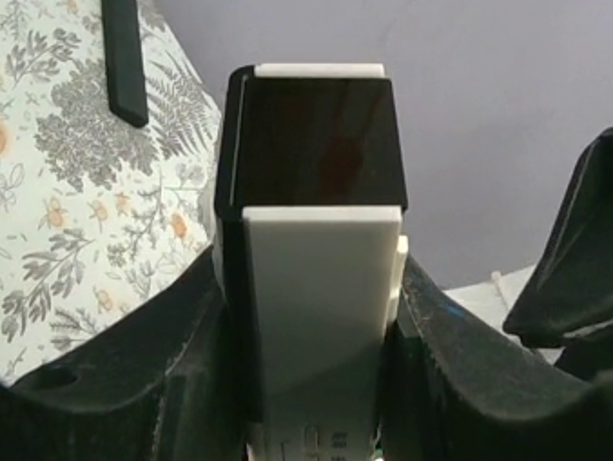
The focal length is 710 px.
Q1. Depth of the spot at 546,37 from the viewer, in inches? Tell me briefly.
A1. 27.8 inches.

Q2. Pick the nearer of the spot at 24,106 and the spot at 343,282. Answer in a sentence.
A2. It's the spot at 343,282.

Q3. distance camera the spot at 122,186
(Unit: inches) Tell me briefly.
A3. About 21.4 inches.

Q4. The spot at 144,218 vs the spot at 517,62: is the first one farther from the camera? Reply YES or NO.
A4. NO

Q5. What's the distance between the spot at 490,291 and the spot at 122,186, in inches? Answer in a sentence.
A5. My estimate is 11.3 inches.

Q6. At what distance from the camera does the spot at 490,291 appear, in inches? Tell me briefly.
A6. Somewhere near 20.7 inches.

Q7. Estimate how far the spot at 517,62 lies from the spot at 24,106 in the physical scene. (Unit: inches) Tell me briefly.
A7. 19.1 inches or so.

